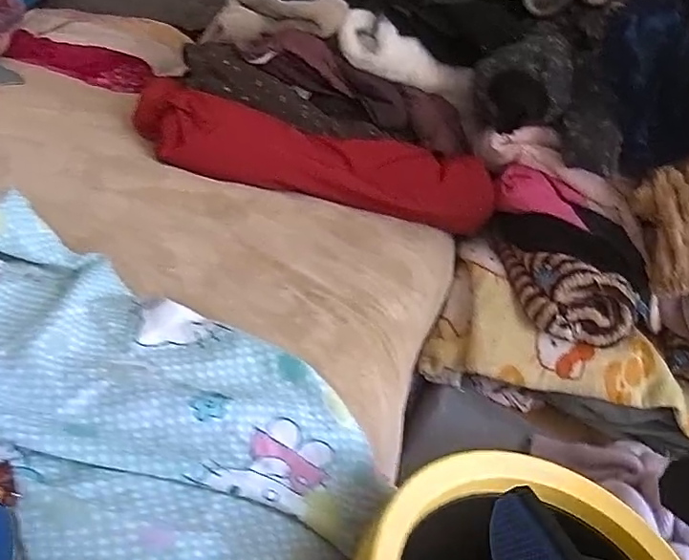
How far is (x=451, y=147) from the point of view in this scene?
925 mm

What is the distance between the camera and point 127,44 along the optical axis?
3.862ft

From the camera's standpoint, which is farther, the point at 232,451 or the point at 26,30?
the point at 26,30

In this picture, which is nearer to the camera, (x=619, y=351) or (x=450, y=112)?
(x=619, y=351)

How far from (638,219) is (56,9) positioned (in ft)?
4.815

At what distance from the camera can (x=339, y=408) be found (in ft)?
1.225

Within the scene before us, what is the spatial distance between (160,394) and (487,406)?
64.3cm

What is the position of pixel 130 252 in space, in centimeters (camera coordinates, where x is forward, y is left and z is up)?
(50.6, 19.2, 2.7)

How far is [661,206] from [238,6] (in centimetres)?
72.7

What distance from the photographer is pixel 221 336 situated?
382 millimetres

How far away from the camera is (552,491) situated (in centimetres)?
37.2

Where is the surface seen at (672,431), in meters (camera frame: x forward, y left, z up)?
(0.819, -0.537, -0.222)

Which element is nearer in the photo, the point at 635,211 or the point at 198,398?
the point at 198,398

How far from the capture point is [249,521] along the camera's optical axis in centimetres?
28.1

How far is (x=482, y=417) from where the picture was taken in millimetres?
848

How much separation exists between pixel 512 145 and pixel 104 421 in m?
0.745

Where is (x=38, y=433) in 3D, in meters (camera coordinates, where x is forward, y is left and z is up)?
(0.266, 0.156, -0.078)

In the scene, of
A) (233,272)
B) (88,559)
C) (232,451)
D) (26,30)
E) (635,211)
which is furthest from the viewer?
(26,30)

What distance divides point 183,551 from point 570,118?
0.804 m

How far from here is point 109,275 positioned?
1.376 ft

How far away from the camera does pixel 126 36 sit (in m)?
1.210

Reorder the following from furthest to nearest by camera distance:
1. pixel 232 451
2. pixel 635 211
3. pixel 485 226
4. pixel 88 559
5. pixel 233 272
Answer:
pixel 485 226
pixel 635 211
pixel 233 272
pixel 232 451
pixel 88 559

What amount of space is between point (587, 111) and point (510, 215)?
8.24 inches
